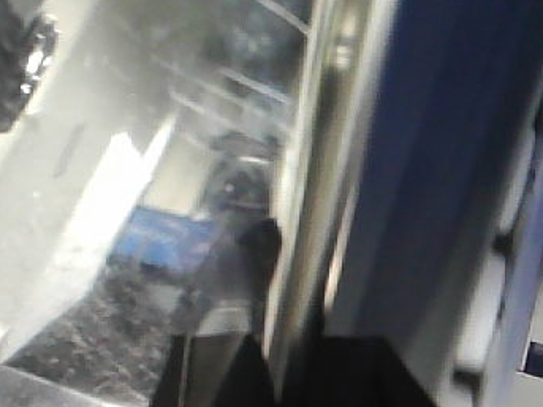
1. Give me the range from the camera to the spot at pixel column 130, row 65.
~19.2 cm
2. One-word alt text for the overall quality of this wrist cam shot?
Blurry
3. how far apart the point at column 83, row 399 and the spot at pixel column 130, row 65
~8.6 cm
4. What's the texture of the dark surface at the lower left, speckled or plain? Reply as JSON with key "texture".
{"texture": "speckled"}
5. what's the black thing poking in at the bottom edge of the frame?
probably the gripper's fingers
6. How far back from the lens is the point at column 51, row 374?
~20.4 cm
